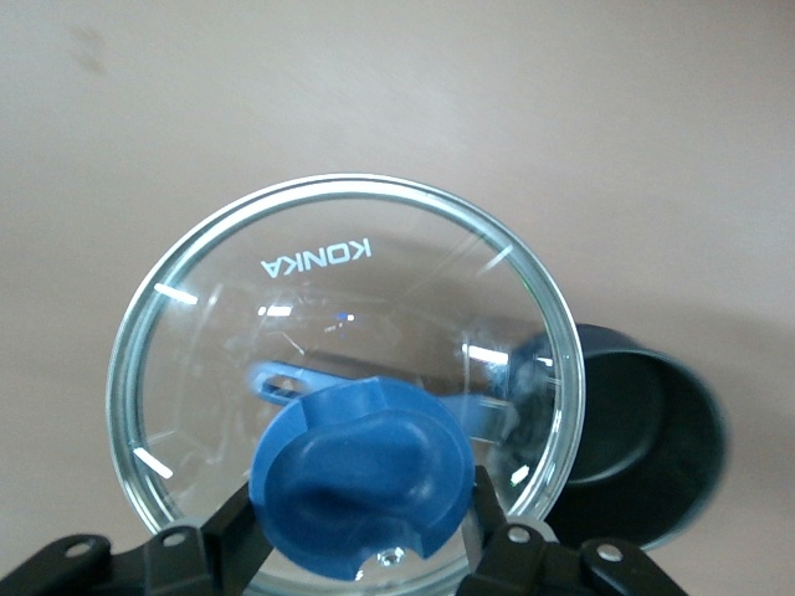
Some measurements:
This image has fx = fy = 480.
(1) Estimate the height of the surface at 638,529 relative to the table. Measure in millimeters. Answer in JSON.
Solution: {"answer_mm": 69}
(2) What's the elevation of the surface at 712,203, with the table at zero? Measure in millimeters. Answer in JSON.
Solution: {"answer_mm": 0}
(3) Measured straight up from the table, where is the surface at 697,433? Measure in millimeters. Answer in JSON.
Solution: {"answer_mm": 54}
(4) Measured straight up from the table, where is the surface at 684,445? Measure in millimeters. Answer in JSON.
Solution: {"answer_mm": 44}
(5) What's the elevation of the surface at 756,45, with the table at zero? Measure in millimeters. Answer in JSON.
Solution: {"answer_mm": 0}
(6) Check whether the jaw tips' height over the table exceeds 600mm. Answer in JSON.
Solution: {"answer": false}
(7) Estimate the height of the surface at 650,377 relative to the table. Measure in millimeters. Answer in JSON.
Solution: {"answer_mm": 24}
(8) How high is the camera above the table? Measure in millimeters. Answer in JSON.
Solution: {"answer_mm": 400}
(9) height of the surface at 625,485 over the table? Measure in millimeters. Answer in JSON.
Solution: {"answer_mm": 28}
